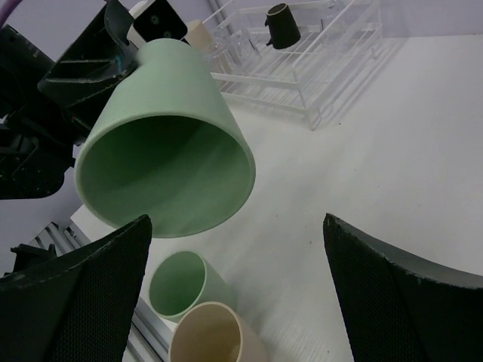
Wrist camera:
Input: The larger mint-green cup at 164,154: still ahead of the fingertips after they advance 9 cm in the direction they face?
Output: Nope
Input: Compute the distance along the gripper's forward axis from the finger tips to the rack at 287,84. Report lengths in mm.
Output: 360
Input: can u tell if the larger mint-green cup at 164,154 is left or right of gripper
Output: left
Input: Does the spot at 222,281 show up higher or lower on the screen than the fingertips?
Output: Lower
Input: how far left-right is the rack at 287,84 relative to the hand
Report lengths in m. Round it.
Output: 0.08 to the right
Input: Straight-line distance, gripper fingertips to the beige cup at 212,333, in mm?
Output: 229
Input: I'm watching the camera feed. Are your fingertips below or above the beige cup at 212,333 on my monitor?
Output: Above
